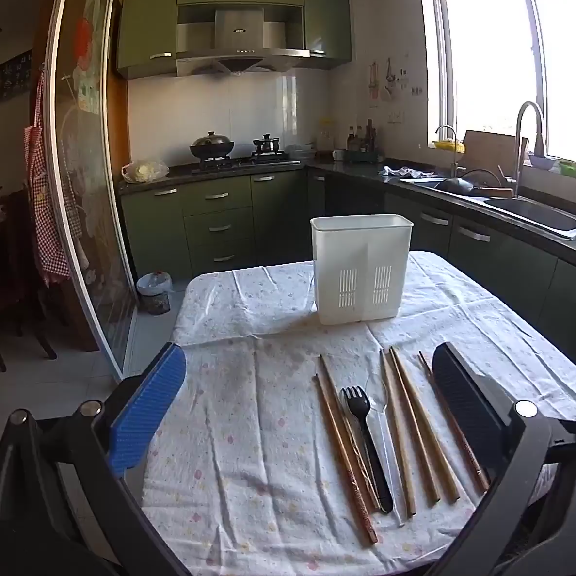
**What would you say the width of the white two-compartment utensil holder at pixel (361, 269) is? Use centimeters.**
14.1

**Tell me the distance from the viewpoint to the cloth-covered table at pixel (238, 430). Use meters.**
0.282

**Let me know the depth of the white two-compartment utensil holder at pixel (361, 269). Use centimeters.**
42.5

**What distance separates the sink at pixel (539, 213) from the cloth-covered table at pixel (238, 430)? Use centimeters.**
124.7

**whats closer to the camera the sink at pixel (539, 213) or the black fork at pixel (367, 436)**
black fork

